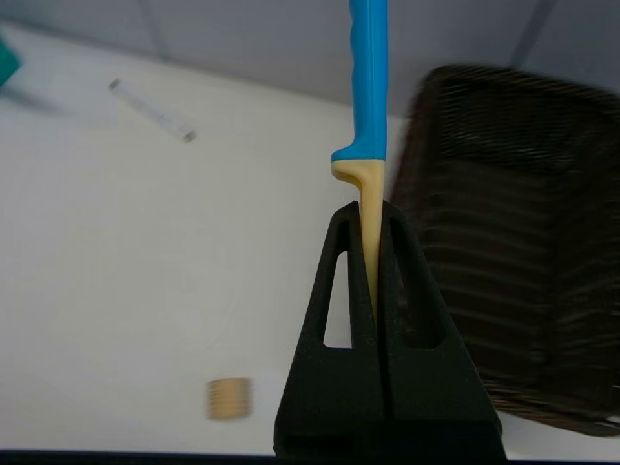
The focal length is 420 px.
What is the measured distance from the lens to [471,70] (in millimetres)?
397

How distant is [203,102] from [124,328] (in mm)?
295

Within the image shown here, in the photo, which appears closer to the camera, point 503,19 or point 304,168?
point 503,19

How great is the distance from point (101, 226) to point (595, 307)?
0.47 metres

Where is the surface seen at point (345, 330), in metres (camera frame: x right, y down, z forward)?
(0.033, 0.090, 0.381)

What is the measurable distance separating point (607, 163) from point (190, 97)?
1.544 feet

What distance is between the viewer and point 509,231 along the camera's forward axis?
1.386ft

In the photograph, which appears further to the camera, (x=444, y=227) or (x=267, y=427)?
(x=444, y=227)

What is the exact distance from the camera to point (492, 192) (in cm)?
44.5

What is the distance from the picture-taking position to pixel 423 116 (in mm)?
382

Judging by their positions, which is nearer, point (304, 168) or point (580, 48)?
point (580, 48)

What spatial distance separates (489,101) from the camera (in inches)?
15.97

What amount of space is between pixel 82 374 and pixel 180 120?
305 millimetres

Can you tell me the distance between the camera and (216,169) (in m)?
0.48

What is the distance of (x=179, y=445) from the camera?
34.5cm

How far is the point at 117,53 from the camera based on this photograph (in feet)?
1.88

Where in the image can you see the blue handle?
(369,77)

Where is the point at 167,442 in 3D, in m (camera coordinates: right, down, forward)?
(-0.117, 0.173, 0.346)
